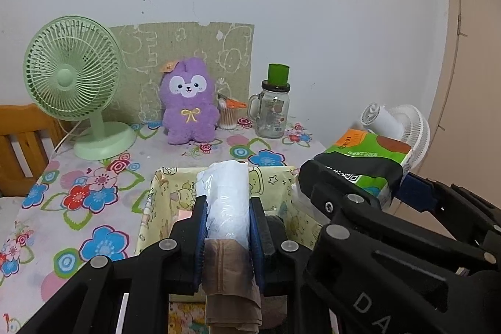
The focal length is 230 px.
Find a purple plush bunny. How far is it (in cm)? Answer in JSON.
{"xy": [187, 90], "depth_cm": 51.3}
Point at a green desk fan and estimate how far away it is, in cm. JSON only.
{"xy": [73, 58], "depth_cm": 30.6}
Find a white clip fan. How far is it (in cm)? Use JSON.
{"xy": [402, 123], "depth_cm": 61.8}
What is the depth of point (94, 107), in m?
0.389
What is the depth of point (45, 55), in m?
0.285
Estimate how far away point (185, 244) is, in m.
0.075
